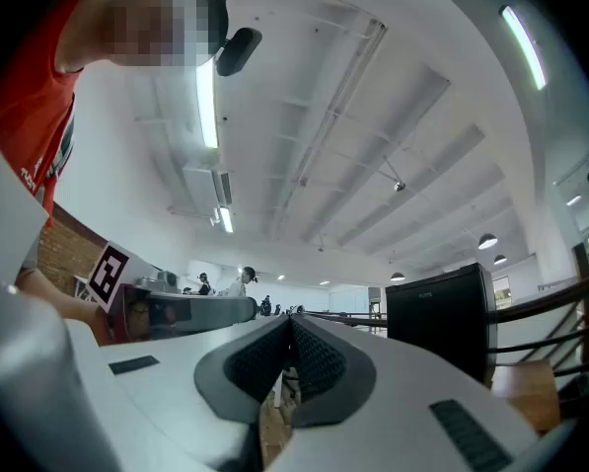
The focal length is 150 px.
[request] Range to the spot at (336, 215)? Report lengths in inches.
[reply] About 166.2 in.
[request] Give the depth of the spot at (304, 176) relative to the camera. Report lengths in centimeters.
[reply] About 287.8 cm.
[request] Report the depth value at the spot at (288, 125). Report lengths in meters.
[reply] It's roughly 2.102 m from the lens.
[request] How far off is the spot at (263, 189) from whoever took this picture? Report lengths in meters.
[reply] The camera is 3.390 m from the spot at (263, 189).
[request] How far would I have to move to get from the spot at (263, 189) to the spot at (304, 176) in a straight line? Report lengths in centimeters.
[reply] Close to 105.6 cm.
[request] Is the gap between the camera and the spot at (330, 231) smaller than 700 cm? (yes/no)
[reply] Yes
